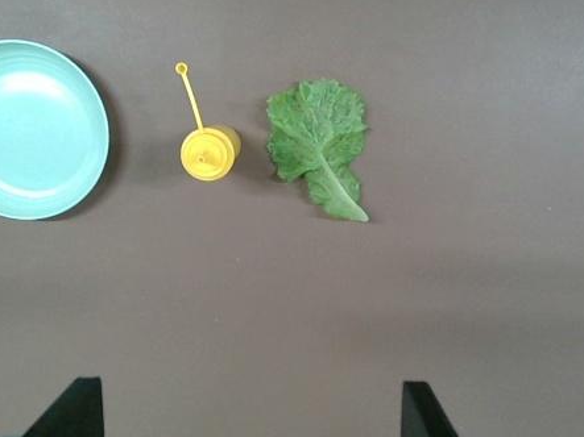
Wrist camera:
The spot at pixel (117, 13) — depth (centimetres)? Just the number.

56

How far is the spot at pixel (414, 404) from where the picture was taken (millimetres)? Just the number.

133

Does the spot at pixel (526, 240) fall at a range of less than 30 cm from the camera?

no

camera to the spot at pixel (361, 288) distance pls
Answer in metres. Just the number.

0.63

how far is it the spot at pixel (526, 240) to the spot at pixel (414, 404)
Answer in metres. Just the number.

0.55

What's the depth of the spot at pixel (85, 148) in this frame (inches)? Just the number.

23

